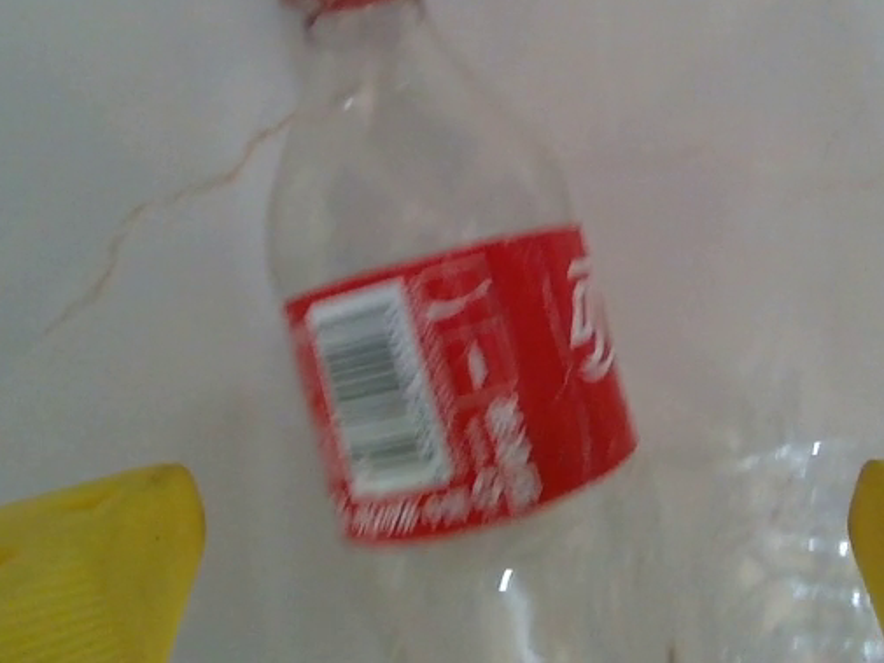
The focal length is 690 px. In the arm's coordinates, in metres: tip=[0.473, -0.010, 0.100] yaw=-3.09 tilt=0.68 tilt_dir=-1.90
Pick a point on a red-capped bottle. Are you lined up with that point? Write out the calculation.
Red-capped bottle: pixel (434, 350)
Going straight down, the gripper lands at: (494, 478)
Gap right in the image ≈ -0.009 m
Gap up in the image ≈ 0.020 m
Image right, in the arm's axes = (cos(yaw), sin(yaw)) = (cos(-3.09), sin(-3.09)) = (-0.999, -0.052)
Image up, in the arm's axes = (-sin(yaw), cos(yaw)) = (0.052, -0.999)
Move = gap right × image right + gap up × image up = -0.009 × (-0.999, -0.052) + 0.020 × (0.052, -0.999) = (0.010, -0.020) m
New position = tip + move = (0.473, -0.010) + (0.010, -0.020) = (0.483, -0.030) m
Distance to move = √(0.010² + (-0.020)²) = 0.022 m
Lined up (within 0.02 m)? 0.022 ≥ 0.02, so no
